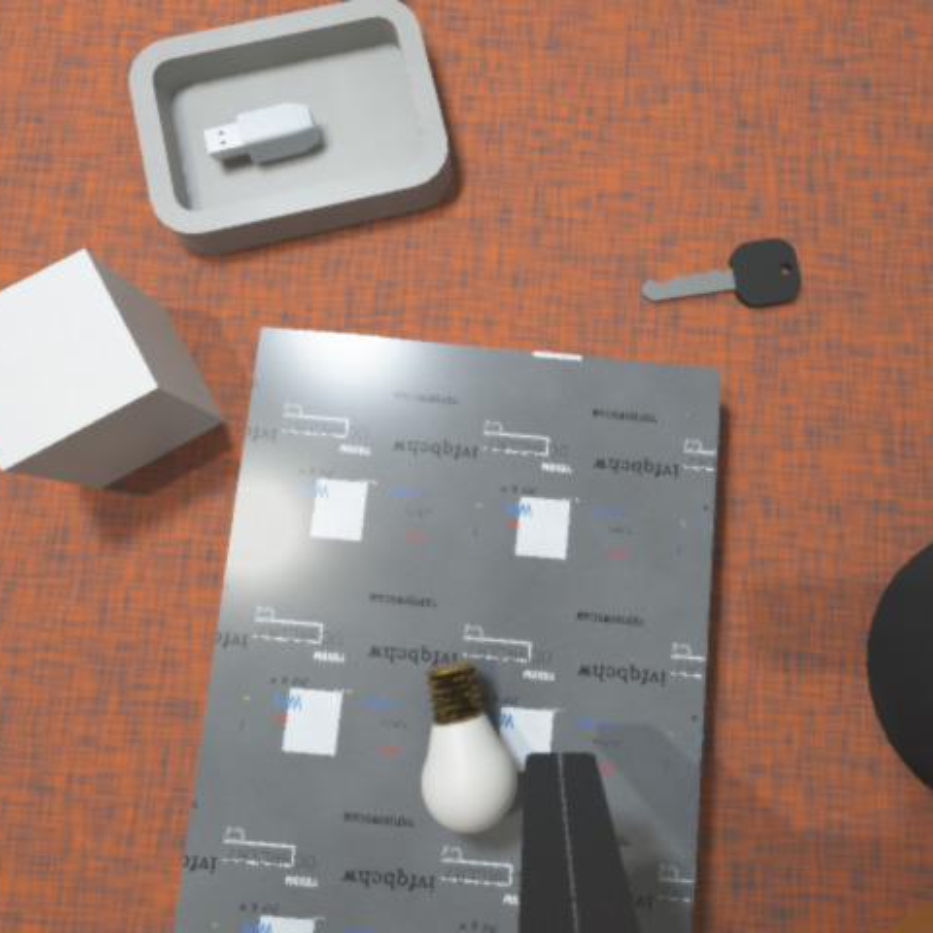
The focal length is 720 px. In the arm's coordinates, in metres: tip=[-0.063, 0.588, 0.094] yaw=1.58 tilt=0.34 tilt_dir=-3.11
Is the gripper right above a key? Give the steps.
Key: pixel (741, 278)
Spot straight below the gripper: (550, 716)
Offset right in the picture ≈ 0.065 m
Offset up in the picture ≈ 0.138 m
Picture right, in the arm's axes = (cos(yaw), sin(yaw)) = (cos(1.58), sin(1.58)) = (-0.009, 1.000)
Picture up, in the arm's axes = (-sin(yaw), cos(yaw)) = (-1.000, -0.009)
Move = offset right · picture right + offset up · picture up = 0.065 · (-0.009, 1.000) + 0.138 · (-1.000, -0.009) = (-0.139, 0.064) m
Goal = tip + move = (-0.063, 0.588) + (-0.139, 0.064) = (-0.202, 0.652) m
Length of the move = √((-0.139)² + 0.064²) = 0.153 m
Lined up (within 0.02 m)? 0.153 ≥ 0.02, so no
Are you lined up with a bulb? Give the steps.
Bulb: pixel (465, 755)
Spot straight below the gripper: (550, 716)
Offset right in the picture ≈ -0.022 m
Offset up in the picture ≈ -0.005 m
Picture right, in the arm's axes = (cos(yaw), sin(yaw)) = (cos(1.58), sin(1.58)) = (-0.009, 1.000)
Picture up, in the arm's axes = (-sin(yaw), cos(yaw)) = (-1.000, -0.009)
Move = offset right · picture right + offset up · picture up = -0.022 · (-0.009, 1.000) + (-0.005) · (-1.000, -0.009) = (0.005, -0.022) m
Goal = tip + move = (-0.063, 0.588) + (0.005, -0.022) = (-0.058, 0.566) m
Length of the move = √(0.005² + (-0.022)²) = 0.023 m
Lined up (within 0.02 m)? 0.023 ≥ 0.02, so no
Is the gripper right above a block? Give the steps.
Block: pixel (76, 374)
Spot straight below the gripper: (550, 716)
Offset right in the picture ≈ -0.128 m
Offset up in the picture ≈ 0.092 m
Picture right, in the arm's axes = (cos(yaw), sin(yaw)) = (cos(1.58), sin(1.58)) = (-0.009, 1.000)
Picture up, in the arm's axes = (-sin(yaw), cos(yaw)) = (-1.000, -0.009)
Move = offset right · picture right + offset up · picture up = -0.128 · (-0.009, 1.000) + 0.092 · (-1.000, -0.009) = (-0.091, -0.129) m
Goal = tip + move = (-0.063, 0.588) + (-0.091, -0.129) = (-0.154, 0.459) m
Length of the move = √((-0.091)² + (-0.129)²) = 0.158 m
Lined up (within 0.02 m)? 0.158 ≥ 0.02, so no
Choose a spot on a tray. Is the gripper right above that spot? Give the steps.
Tray: pixel (345, 107)
Spot straight below the gripper: (550, 716)
Offset right in the picture ≈ -0.070 m
Offset up in the picture ≈ 0.199 m
Picture right, in the arm's axes = (cos(yaw), sin(yaw)) = (cos(1.58), sin(1.58)) = (-0.009, 1.000)
Picture up, in the arm's axes = (-sin(yaw), cos(yaw)) = (-1.000, -0.009)
Move = offset right · picture right + offset up · picture up = -0.070 · (-0.009, 1.000) + 0.199 · (-1.000, -0.009) = (-0.198, -0.072) m
Goal = tip + move = (-0.063, 0.588) + (-0.198, -0.072) = (-0.261, 0.516) m
Length of the move = √((-0.198)² + (-0.072)²) = 0.211 m
Lined up (within 0.02 m)? 0.211 ≥ 0.02, so no
